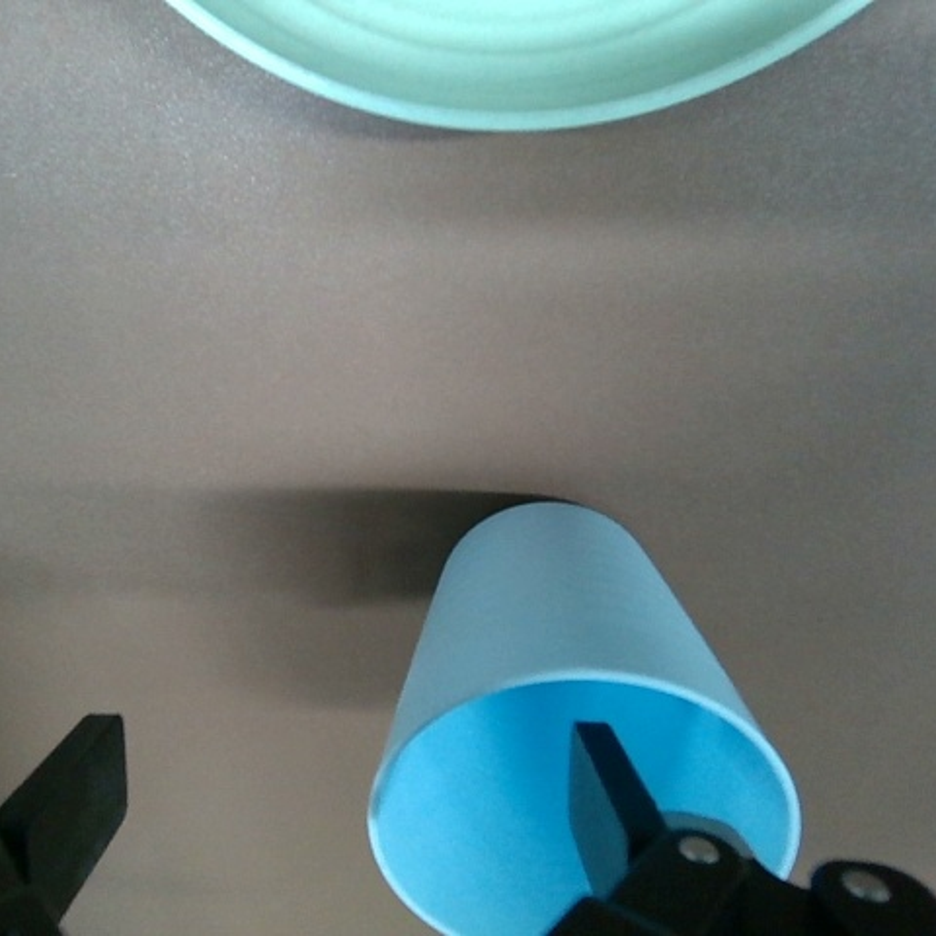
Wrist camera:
For alignment with the blue cup at (556, 628), how should the TCP move across and up or down in its own frame? Give it in centimeters.
Answer: right 4; up 4
